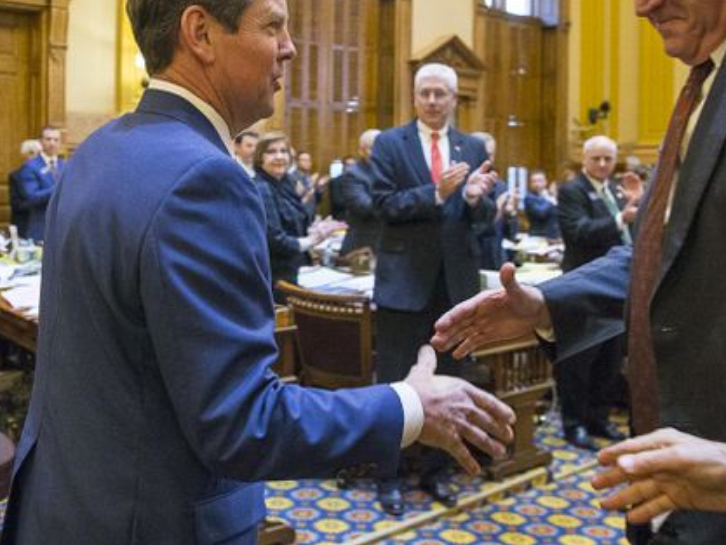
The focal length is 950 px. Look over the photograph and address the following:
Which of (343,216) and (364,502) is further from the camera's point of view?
(343,216)

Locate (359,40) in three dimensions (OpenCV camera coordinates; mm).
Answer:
(-46, -3128, 12742)

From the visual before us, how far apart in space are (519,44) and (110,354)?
1418cm

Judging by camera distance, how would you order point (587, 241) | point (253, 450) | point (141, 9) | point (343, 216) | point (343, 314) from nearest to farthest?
point (253, 450) → point (141, 9) → point (343, 314) → point (587, 241) → point (343, 216)

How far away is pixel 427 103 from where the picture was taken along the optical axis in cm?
434

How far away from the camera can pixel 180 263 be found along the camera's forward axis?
4.39 ft

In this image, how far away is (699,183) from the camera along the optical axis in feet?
4.47

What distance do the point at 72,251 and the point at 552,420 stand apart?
4787 millimetres

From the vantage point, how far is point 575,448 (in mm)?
5248

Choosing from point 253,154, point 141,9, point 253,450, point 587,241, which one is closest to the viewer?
point 253,450

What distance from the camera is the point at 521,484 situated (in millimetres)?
4566

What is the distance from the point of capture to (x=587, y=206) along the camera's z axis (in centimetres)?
532

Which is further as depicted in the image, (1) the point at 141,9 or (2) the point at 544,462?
(2) the point at 544,462

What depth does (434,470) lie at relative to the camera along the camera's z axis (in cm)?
442

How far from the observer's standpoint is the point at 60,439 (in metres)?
1.50

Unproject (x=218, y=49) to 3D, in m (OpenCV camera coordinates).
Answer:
(-0.24, -0.37, 1.57)

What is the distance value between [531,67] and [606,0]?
1.95 metres

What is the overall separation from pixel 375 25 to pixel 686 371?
12.0m

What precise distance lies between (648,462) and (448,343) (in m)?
0.86

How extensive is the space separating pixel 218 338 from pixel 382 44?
12.1 meters

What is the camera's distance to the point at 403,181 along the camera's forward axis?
440 cm

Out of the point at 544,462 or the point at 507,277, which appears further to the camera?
the point at 544,462

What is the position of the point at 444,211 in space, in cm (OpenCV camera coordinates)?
(37, -27, 424)
